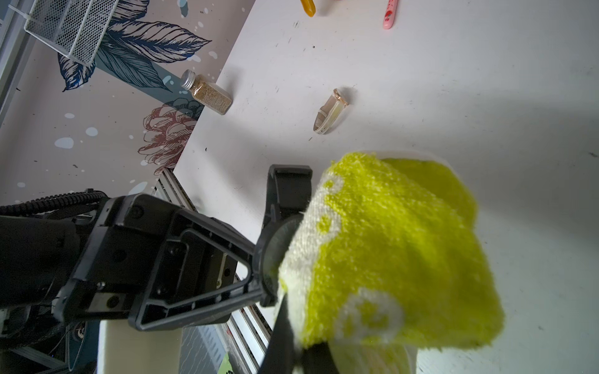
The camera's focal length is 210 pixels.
Of the spot at pixel (86, 124) and the spot at pixel (405, 220), the shallower in depth is the spot at pixel (405, 220).
Of the spot at pixel (228, 145) and the spot at pixel (223, 78), the shallower in depth is the spot at pixel (228, 145).
Of the spot at pixel (222, 225) and the spot at pixel (203, 353), the shallower in depth is the spot at pixel (222, 225).
The distance between the lens and the spot at pixel (507, 285) is 8.1 in.
The real-world distance between the spot at pixel (507, 285) and the spot at pixel (203, 353) is approximately 19.6 in.
Straight-line distance, the spot at pixel (223, 78) to the spot at pixel (228, 145): 9.0 in.
The distance of the spot at pixel (86, 124) from the spot at pixel (405, 220) is about 30.6 in.
